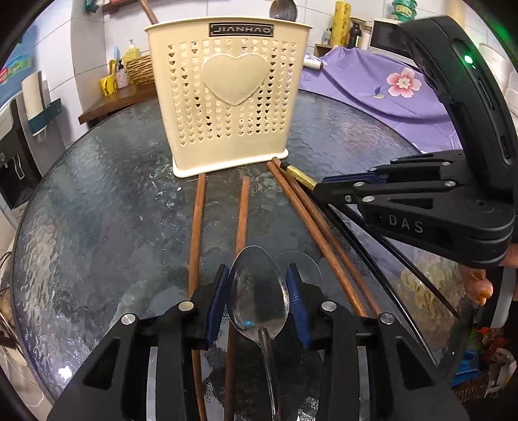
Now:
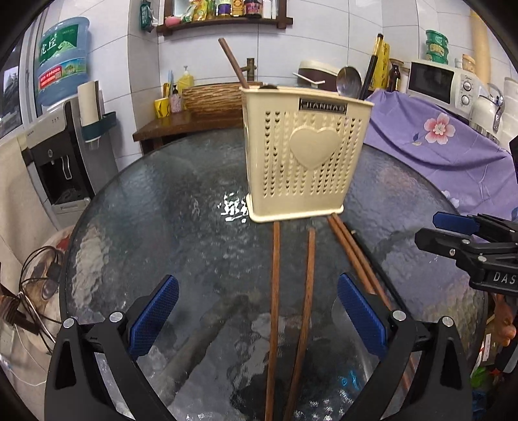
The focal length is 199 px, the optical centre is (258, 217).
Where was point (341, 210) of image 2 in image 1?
[284, 154]
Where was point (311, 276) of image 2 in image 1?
[242, 235]
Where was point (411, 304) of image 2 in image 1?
[384, 264]
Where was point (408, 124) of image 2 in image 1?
[369, 78]
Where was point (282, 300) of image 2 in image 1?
[206, 269]
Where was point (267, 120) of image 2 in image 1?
[171, 54]
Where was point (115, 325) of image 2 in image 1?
on the gripper
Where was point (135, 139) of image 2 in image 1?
[81, 122]
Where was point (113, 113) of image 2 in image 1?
[58, 100]
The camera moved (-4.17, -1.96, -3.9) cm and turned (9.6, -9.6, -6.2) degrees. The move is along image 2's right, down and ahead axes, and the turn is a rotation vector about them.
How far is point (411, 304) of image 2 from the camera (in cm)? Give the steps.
Same point in image 1: (384, 264)
Lens distortion: too large to triangulate
Estimated depth ~ 15.0 cm
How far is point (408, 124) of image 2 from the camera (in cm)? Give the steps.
Same point in image 1: (369, 78)
Lens distortion: too large to triangulate
Estimated depth ~ 66.2 cm
